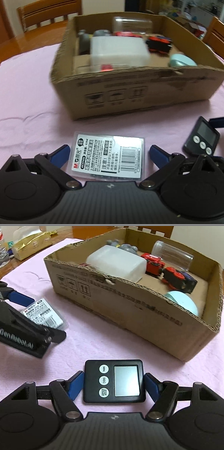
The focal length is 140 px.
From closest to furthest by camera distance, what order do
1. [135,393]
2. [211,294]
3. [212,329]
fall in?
[212,329], [135,393], [211,294]

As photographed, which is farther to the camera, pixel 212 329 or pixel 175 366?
pixel 175 366

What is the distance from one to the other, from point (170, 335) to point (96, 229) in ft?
1.98

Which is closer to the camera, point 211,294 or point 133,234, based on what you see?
point 211,294

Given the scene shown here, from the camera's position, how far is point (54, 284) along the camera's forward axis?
214 millimetres

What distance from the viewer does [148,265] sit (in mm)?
229

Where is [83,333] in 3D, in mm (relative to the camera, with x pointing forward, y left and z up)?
(191, 40, 6)

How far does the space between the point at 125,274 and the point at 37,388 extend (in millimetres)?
177

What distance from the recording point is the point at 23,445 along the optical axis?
3.0 centimetres

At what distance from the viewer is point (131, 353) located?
0.18m

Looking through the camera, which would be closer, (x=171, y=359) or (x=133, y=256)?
(x=171, y=359)

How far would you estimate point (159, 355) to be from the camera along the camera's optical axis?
0.572ft

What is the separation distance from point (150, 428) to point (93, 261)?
226 millimetres

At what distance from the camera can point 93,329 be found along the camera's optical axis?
194 mm

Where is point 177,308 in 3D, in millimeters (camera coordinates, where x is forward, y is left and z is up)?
(112, -58, 27)

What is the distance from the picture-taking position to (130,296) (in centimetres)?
13.8

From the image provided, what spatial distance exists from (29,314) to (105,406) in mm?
177

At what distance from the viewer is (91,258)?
201 mm

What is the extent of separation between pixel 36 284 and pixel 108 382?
0.848 ft

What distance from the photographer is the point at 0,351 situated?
17.3 cm

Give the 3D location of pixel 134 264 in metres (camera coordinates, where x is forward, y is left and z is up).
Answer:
(0.188, -0.033, 0.111)

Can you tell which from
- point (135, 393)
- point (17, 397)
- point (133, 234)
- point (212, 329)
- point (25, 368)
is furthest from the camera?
point (133, 234)

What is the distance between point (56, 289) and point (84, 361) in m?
0.14
